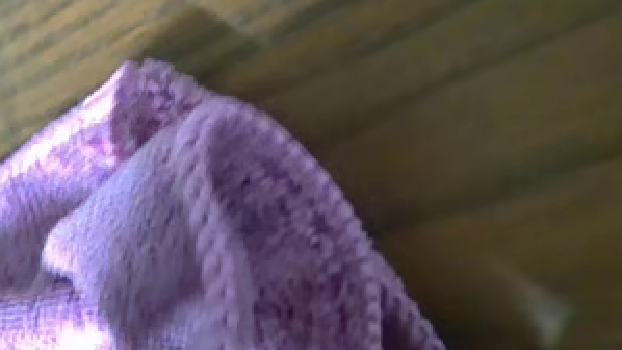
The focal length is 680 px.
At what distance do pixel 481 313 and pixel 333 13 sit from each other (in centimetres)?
5.1

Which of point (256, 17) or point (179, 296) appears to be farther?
point (256, 17)

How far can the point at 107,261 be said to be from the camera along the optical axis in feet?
0.303

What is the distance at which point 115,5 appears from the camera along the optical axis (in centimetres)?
12.7

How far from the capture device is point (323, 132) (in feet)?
0.359

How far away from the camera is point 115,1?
0.126 metres

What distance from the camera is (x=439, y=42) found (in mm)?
99

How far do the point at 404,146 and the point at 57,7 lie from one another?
0.254 feet

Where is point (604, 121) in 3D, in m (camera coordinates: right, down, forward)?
(0.039, -0.007, 0.090)

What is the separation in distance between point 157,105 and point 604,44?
0.070 meters

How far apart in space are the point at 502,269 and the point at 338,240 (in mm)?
26

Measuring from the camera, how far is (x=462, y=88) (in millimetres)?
98

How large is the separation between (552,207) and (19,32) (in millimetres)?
110

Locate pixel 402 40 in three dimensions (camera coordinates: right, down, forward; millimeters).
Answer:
(14, -20, 102)

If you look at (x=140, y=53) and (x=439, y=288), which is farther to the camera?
(x=140, y=53)

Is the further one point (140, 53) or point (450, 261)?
point (140, 53)

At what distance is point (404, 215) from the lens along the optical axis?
105 mm

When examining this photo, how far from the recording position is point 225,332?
81 millimetres

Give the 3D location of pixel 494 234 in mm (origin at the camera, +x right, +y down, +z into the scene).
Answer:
(27, 9, 99)

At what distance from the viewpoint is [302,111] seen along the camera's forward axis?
4.37 inches
